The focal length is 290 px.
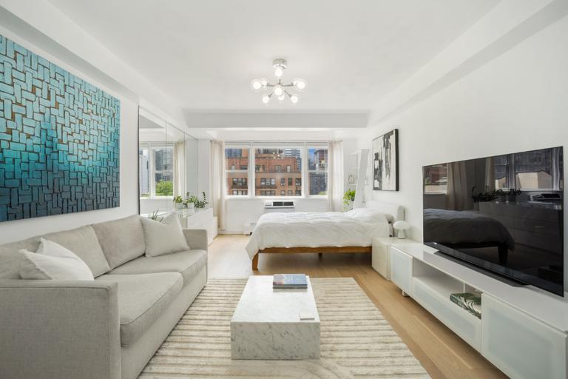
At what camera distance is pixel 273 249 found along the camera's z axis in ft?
13.1

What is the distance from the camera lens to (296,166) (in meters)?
7.02

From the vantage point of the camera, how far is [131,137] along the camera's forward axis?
3.52 meters

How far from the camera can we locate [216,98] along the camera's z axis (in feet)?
14.5

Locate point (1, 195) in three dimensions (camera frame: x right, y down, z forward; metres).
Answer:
(-1.84, 0.04, 1.87)

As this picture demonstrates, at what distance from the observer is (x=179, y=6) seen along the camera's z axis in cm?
214

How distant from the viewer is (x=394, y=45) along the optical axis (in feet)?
8.99

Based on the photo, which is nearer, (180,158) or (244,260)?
(244,260)

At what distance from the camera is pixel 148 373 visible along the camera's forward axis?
1.79 meters

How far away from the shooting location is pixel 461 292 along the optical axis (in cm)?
235

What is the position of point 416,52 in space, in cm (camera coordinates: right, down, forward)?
(132, -137, 287)

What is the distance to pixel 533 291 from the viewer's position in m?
1.79

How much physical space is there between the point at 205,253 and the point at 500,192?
8.99ft

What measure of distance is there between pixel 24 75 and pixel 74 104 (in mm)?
480

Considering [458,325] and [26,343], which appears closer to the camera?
[26,343]

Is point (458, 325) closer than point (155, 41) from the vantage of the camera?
Yes

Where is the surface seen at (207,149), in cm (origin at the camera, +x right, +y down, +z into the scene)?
(-175, -92, 658)

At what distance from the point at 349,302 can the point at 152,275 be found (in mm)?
1810

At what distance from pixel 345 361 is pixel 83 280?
5.42 feet

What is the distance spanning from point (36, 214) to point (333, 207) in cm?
553

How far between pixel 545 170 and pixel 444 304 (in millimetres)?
1156

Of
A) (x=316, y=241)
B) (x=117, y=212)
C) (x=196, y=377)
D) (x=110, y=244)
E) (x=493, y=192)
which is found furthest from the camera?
(x=316, y=241)

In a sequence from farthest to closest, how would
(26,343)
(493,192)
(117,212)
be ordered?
(117,212), (493,192), (26,343)
